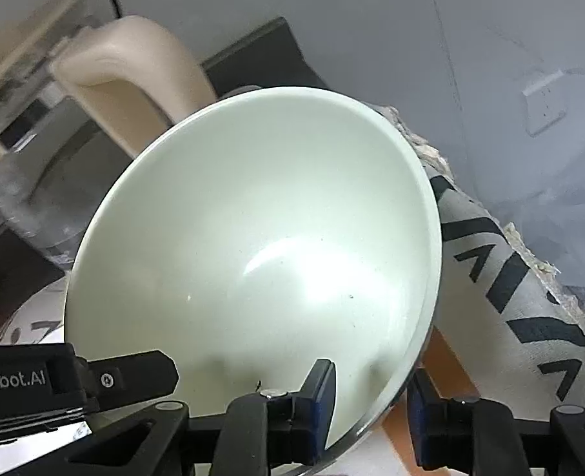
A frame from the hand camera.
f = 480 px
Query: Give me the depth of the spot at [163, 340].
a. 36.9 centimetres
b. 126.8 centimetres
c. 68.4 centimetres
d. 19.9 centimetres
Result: d
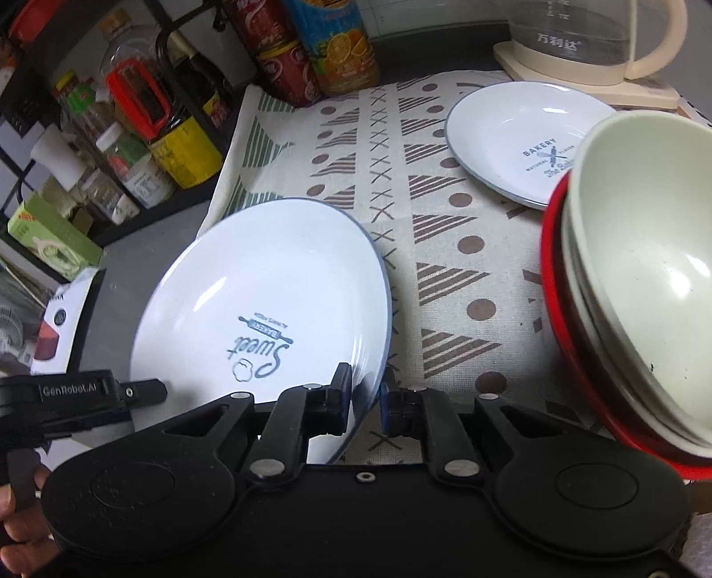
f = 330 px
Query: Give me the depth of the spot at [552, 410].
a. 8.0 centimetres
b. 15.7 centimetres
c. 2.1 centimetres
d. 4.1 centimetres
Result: b
